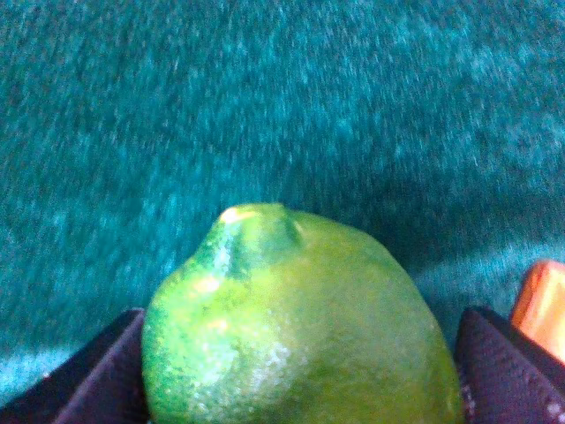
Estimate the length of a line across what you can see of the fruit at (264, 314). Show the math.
Actual size ≈ 5.6 cm
Opposite edges: (146, 314), (431, 314)
Size in the image = 431 − 146 = 285 px
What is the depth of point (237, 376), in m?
0.086
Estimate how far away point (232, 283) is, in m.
0.093
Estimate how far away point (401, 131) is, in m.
0.196
